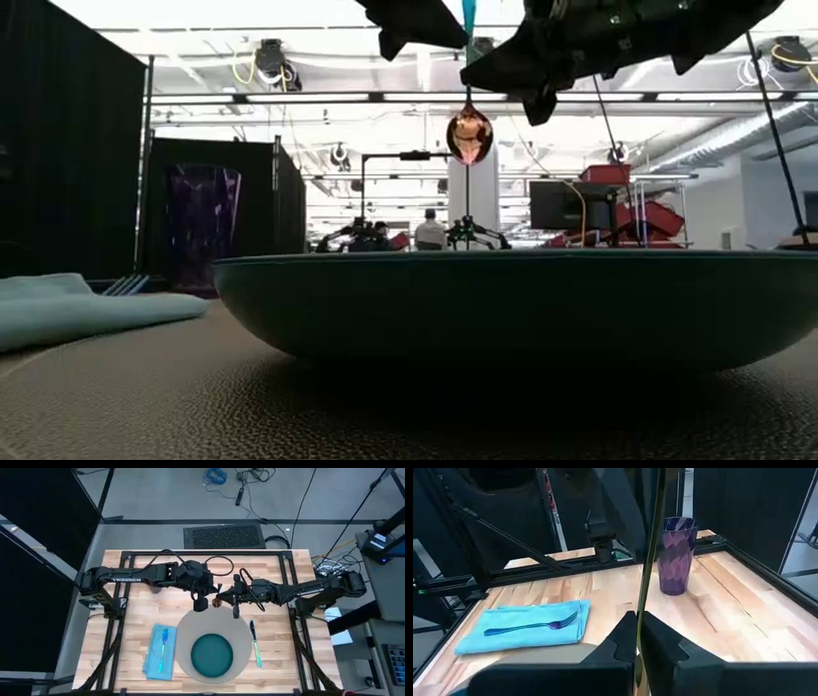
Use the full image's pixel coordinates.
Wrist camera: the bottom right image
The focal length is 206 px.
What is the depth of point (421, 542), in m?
1.26
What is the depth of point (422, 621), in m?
1.85
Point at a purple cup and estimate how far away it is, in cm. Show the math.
Pixel: (675, 556)
Edge pixels: (668, 595), (681, 516)
Size in pixels = √((681 - 668)² + (595 - 516)²) = 80 px
Actual size ≈ 17.5 cm
Depth = focal length × actual size / size in pixels = 206 × 17.5 / 80 = 45.1 cm
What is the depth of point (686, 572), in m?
0.45
